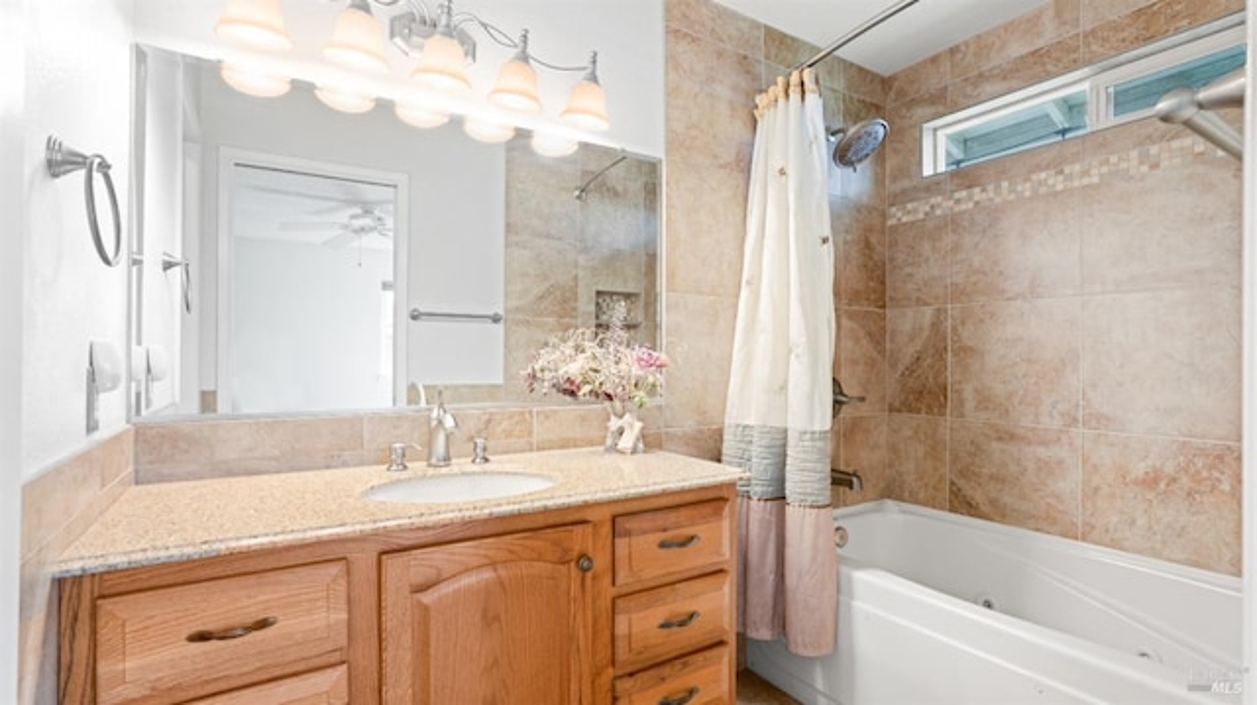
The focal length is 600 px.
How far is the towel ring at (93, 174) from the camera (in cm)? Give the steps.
Edges: (46, 137), (120, 259)
Real span ≈ 21.5 cm
Span in the image = sqrt((120 - 46)^2 + (259 - 137)^2) = 143 px
Distance = focal length * real span / span in the image = 600 * 21.5 / 143 = 90.2 cm
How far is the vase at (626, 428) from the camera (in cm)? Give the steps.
Edges: (626, 403), (626, 453)
Real span ≈ 16.1 cm
Span in the image = 453 - 403 = 50 px
Distance = focal length * real span / span in the image = 600 * 16.1 / 50 = 193.2 cm
